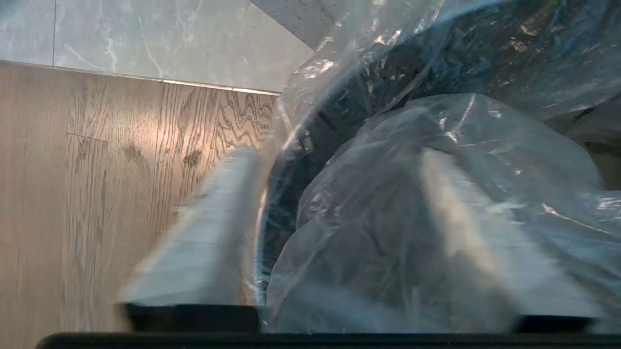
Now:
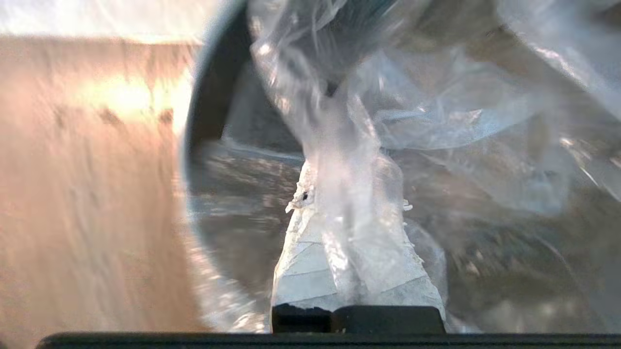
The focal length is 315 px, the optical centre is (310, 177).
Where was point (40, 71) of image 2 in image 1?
[74, 102]
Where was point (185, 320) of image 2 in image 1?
out of view
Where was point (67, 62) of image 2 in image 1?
[103, 96]
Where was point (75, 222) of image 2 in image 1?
[74, 256]
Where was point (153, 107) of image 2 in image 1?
[180, 148]
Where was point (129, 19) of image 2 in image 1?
[172, 63]
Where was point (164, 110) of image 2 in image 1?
[191, 152]
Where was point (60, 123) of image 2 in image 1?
[82, 153]
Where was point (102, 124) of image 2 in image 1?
[124, 158]
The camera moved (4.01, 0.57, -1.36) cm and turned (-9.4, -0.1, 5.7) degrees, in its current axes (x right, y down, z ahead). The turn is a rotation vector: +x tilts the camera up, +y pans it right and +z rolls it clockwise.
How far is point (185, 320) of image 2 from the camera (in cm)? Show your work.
In image 1: out of view, so can't triangulate
Estimated depth ≈ 64.3 cm
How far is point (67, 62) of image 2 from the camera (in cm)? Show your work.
In image 1: (103, 96)
Lens distortion: small
Without the rotation = (103, 96) rotated by (9.4, 0.1, -5.7) degrees = (83, 61)
Disparity in x = 83 − 67 = 16 px
Pixels from centre = 83 − 310 = -227 px
Depth = (focal length × move right − pixels from centre × move ahead) / disparity = (315 × 4.01 − (-227) × (-1.36)) / 16 = (1263.15 − 308.72) / 16 = 954.43 / 16 = 59.7 cm
